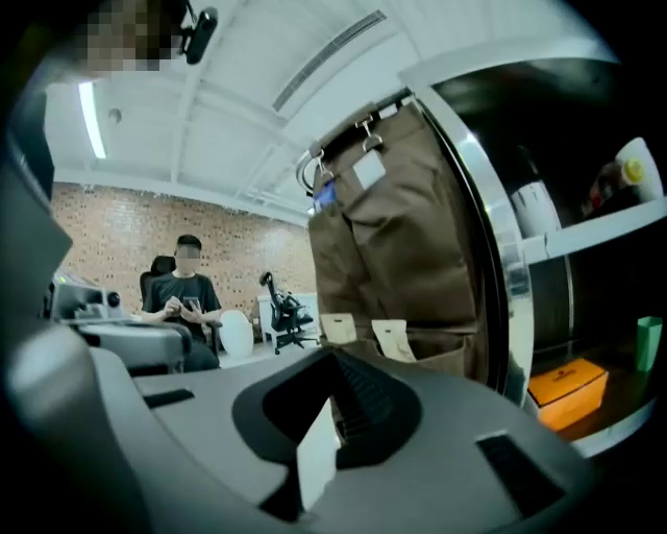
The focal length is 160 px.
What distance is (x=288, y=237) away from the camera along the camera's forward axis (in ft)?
12.14

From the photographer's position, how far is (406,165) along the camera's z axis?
13.1cm

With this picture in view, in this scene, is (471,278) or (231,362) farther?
(231,362)

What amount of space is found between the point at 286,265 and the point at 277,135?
8.318 feet

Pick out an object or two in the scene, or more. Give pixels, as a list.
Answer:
- thin white card (316,458)

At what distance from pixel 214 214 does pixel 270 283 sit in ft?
6.15

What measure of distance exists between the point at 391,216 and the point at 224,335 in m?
2.59

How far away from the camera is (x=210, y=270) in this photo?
231.5cm

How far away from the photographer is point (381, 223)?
152mm

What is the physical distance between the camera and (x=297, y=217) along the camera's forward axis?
3844 millimetres

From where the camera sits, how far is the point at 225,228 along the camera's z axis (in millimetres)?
2659

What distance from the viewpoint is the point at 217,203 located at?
2519mm

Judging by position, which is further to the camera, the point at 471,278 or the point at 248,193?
the point at 248,193

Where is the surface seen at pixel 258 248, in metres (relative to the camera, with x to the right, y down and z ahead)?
(-1.555, -0.337, 3.108)

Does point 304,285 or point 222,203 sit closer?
point 222,203

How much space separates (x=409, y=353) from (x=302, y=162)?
401 millimetres

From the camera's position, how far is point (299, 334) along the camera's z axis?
95.92 inches

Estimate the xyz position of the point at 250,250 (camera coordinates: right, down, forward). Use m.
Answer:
(-1.671, -0.283, 2.964)
